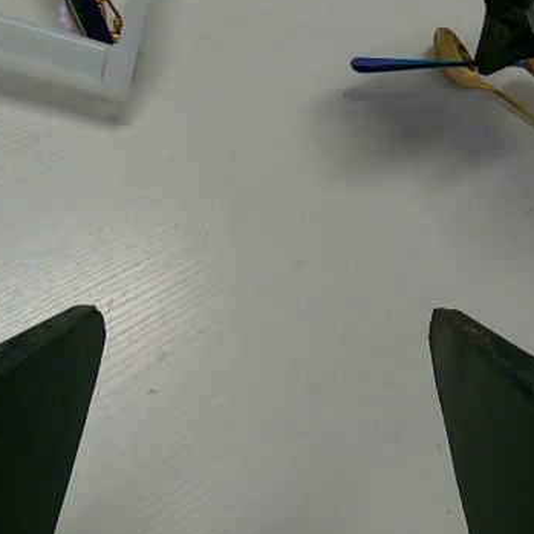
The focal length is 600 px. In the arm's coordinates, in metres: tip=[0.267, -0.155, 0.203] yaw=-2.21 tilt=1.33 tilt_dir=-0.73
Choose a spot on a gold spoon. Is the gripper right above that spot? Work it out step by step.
Gold spoon: at (447, 48)
Going straight down, the gripper lands at: (152, 428)
Gap right in the picture: about 0.202 m
Gap up in the picture: about 0.301 m
Picture right, in the arm's axes = (cos(yaw), sin(yaw)) = (cos(-2.21), sin(-2.21)) = (-0.597, -0.803)
Picture up, in the arm's axes = (-sin(yaw), cos(yaw)) = (0.803, -0.597)
Move = gap right * picture right + gap up * picture up = 0.202 * (-0.597, -0.803) + 0.301 * (0.803, -0.597) = (0.121, -0.342) m
Goal = tip + move = (0.267, -0.155) + (0.121, -0.342) = (0.388, -0.497) m
Length of the move = sqrt(0.121^2 + (-0.342)^2) = 0.363 m
Lined up (within 0.02 m)? 0.363 >= 0.02, so no
